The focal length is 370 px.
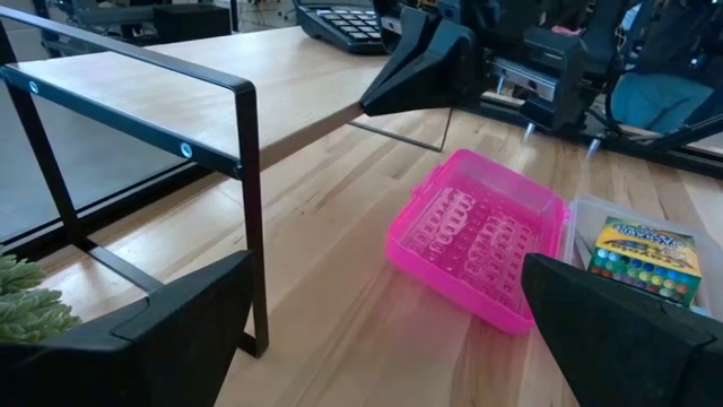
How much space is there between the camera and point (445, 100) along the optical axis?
243 mm

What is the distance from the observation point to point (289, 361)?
22.9cm

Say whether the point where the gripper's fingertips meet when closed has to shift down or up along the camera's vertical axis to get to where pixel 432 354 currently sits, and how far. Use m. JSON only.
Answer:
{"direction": "down", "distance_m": 0.079}

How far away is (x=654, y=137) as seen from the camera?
1.889 feet

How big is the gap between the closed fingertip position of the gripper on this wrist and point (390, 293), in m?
0.179

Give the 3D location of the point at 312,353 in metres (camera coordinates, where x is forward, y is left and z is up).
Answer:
(0.235, 0.033, -0.094)

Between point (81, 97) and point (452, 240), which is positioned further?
point (452, 240)

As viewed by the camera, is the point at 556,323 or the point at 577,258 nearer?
the point at 556,323

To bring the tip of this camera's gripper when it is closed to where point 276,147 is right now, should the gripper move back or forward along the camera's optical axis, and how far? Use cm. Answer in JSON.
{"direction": "forward", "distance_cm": 7.0}

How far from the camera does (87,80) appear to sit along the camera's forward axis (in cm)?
21.0

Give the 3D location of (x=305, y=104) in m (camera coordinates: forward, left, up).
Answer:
(0.226, 0.036, 0.063)

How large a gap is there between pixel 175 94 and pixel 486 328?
254mm

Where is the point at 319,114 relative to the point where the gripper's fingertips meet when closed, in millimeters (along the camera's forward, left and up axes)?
(106, 37, 73)

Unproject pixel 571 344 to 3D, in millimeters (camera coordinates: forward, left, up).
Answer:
(87, -50, -33)

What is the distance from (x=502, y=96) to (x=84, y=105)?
0.708m

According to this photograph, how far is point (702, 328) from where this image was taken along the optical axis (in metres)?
0.064

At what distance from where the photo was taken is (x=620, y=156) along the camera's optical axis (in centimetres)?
58.0

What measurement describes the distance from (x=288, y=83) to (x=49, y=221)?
0.231 m

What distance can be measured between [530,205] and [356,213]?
19.8 centimetres

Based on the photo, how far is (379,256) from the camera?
31.3cm

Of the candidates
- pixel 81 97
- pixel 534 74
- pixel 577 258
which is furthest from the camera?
pixel 577 258

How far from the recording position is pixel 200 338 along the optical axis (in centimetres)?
7.6

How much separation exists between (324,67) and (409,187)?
16.4cm

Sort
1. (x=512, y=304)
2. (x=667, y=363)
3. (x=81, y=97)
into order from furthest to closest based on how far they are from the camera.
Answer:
(x=512, y=304)
(x=81, y=97)
(x=667, y=363)

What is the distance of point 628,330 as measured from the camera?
71mm

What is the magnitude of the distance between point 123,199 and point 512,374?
35.4 cm

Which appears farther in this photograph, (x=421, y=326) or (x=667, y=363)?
(x=421, y=326)
